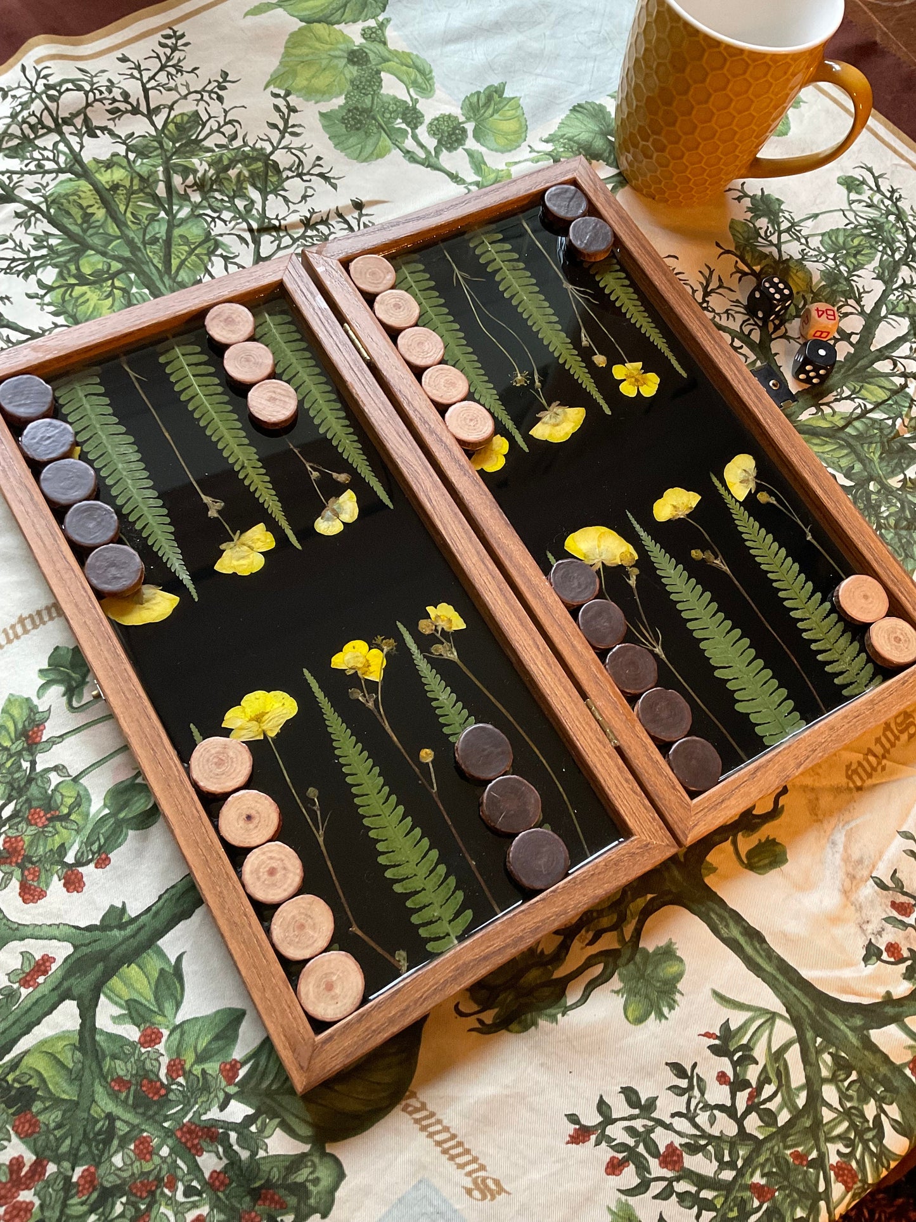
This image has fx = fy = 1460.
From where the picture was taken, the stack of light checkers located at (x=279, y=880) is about 45.4 centimetres away.
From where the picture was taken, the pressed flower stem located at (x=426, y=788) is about 47.9 centimetres away.
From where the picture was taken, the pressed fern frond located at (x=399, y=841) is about 47.0 centimetres away.
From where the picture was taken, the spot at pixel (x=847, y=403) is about 59.4 centimetres away.
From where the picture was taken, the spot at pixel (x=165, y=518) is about 50.2 centimetres away.
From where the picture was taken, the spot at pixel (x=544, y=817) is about 47.9 centimetres away.
